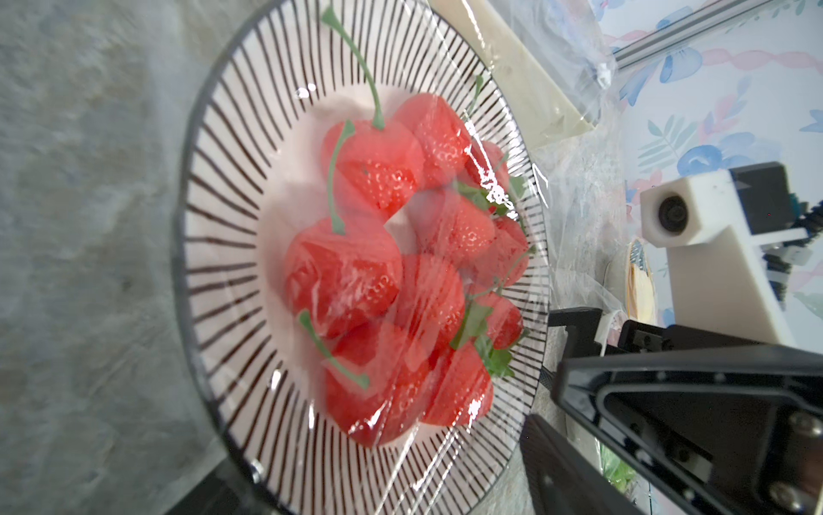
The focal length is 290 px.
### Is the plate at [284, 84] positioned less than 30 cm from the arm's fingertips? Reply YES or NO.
YES

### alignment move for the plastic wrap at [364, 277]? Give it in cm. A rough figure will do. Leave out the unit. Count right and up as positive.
[-1, 4]

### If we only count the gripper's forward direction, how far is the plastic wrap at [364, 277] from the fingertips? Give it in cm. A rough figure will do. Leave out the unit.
2

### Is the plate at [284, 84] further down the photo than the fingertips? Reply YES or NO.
NO

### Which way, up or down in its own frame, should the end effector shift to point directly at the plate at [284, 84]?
up

